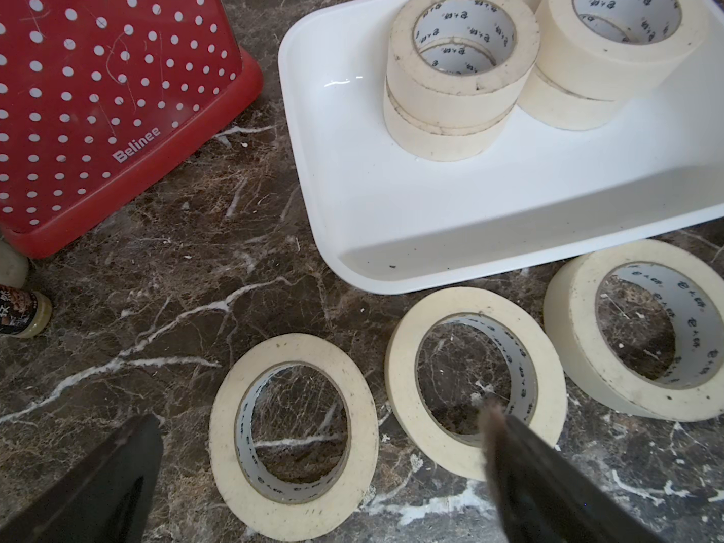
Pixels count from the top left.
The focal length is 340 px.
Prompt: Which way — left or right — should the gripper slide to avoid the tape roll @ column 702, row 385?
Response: Left

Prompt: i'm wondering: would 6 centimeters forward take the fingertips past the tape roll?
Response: Nope

